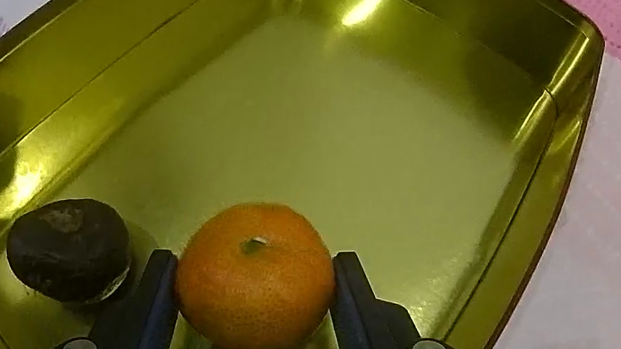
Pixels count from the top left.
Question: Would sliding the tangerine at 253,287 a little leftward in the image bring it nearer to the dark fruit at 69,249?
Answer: yes

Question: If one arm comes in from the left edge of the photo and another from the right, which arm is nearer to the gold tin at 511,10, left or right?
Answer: right

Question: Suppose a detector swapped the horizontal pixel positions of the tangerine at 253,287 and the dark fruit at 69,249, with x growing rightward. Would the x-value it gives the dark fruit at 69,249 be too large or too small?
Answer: too large

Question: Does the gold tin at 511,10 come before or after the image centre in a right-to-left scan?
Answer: before

